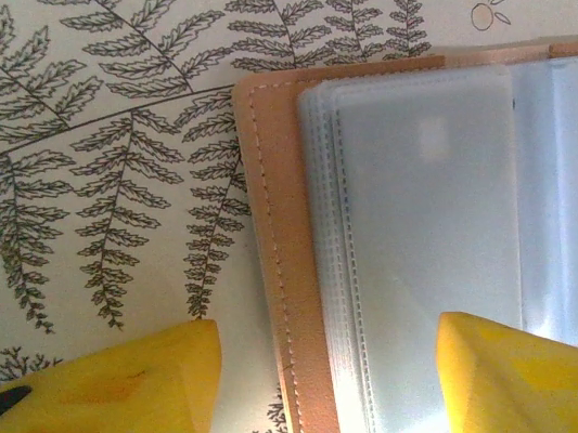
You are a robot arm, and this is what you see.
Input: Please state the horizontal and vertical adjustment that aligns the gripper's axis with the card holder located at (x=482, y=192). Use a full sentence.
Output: The alignment correction needed for the card holder located at (x=482, y=192) in the end effector's frame is 42 millimetres right and 20 millimetres up.
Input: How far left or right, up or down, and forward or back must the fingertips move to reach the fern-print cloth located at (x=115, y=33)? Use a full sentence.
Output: To touch the fern-print cloth, the robot must shift its gripper 42 millimetres left, 62 millimetres up and 18 millimetres forward.
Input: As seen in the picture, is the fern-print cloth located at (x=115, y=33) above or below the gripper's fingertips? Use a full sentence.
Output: In the picture, the fern-print cloth located at (x=115, y=33) is above the gripper's fingertips.
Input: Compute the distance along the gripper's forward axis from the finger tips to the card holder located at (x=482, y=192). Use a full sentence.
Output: The gripper's remaining advance to be level with the card holder located at (x=482, y=192) is 32 millimetres.
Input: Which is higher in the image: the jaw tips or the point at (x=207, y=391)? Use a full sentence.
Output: In the image, the jaw tips appear higher than the point at (x=207, y=391).
